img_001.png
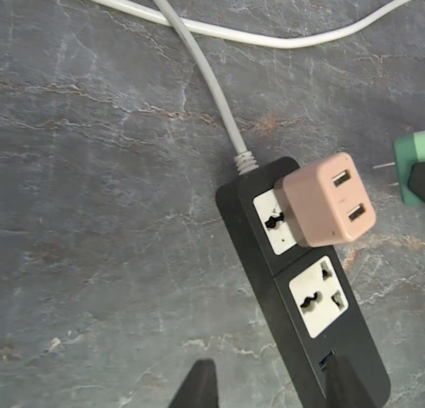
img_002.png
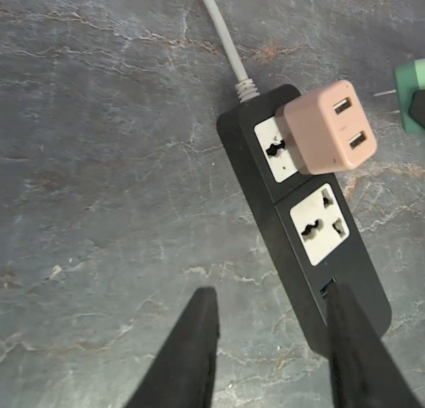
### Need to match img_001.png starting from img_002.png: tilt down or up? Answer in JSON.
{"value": "up"}

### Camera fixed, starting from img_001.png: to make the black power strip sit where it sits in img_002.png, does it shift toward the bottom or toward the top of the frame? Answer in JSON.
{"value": "toward the top"}

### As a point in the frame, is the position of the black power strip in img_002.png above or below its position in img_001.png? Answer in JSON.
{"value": "above"}

